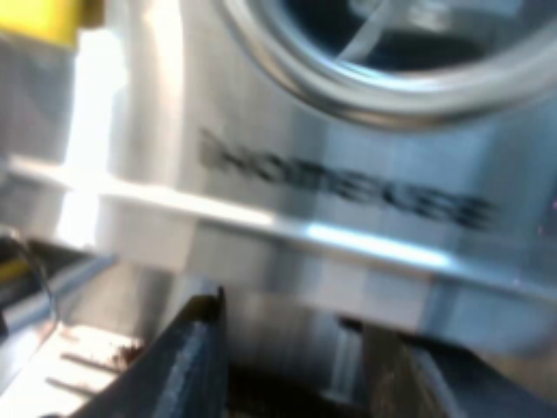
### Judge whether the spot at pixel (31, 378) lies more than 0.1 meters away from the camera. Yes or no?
Yes

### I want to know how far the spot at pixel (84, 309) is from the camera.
~0.284 meters

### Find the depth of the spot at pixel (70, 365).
~0.269 meters

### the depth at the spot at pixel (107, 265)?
~0.270 meters

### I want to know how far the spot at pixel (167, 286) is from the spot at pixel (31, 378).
~0.078 meters

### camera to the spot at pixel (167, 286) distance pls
~0.268 meters

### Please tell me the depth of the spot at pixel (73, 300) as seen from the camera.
~0.282 meters

